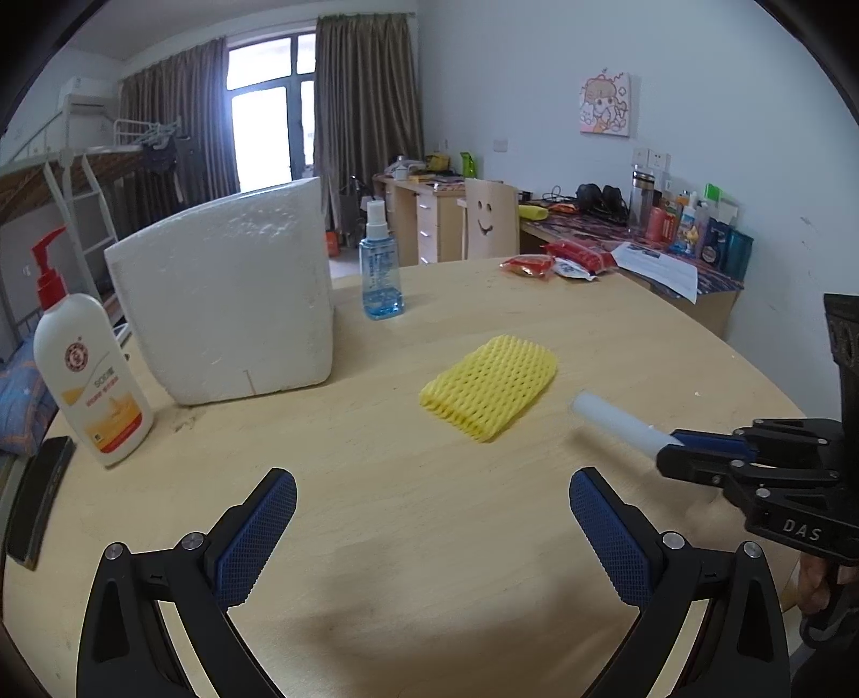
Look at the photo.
Q1. Could you check if the tube is to the left or right of the white foam box at 226,296 in this image?
A: right B: left
A1. A

Q2. right or left: where does the blue spray bottle have to go to get to the white foam box at 226,296?
A: right B: left
A2. B

Q3. From the camera's viewpoint, does the tube sit closer or farther than the blue spray bottle?
A: farther B: closer
A3. B

Q4. is the white foam box at 226,296 down or up from the tube in the frame
A: down B: up
A4. B

Q5. With the blue spray bottle as the destination, does the white foam box at 226,296 travel closer to the camera or farther from the camera?
A: closer B: farther
A5. B

Q6. Assess: is the blue spray bottle too wide for a finger spread of 2.4cm?
A: Yes B: No
A6. A

Q7. In the image, to move the blue spray bottle to the tube, is the direction down or up?
A: down B: up
A7. A

